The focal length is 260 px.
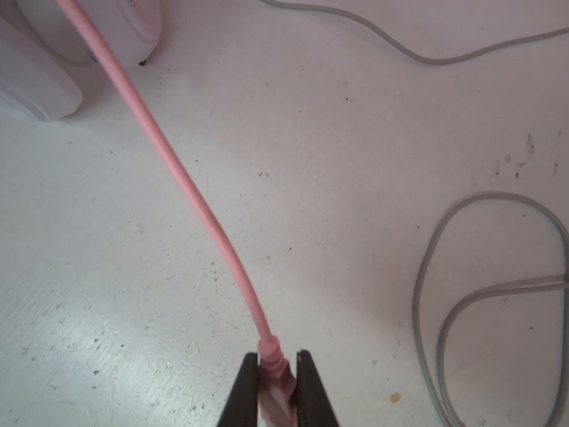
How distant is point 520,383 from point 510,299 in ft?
0.18

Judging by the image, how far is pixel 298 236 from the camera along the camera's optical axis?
20.8cm

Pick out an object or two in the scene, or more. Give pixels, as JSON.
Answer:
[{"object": "cable", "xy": [179, 166]}]

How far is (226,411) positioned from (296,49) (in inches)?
9.99

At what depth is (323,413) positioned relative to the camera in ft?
0.21

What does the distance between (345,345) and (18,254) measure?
0.26 metres

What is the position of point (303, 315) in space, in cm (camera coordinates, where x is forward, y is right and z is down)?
(19.8, 1.4, 7.2)

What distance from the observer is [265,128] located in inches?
8.77

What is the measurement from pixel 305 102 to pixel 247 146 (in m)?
0.06

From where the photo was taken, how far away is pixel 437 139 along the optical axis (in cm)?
22.8

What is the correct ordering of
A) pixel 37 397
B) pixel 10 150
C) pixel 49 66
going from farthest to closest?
pixel 10 150 → pixel 37 397 → pixel 49 66

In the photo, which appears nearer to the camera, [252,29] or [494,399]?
[494,399]

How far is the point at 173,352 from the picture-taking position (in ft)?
0.62

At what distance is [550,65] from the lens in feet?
0.80

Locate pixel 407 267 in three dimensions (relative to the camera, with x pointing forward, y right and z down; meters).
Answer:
(0.207, 0.096, 0.040)

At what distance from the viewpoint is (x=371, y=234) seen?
0.21 meters

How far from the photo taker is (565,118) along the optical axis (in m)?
0.24
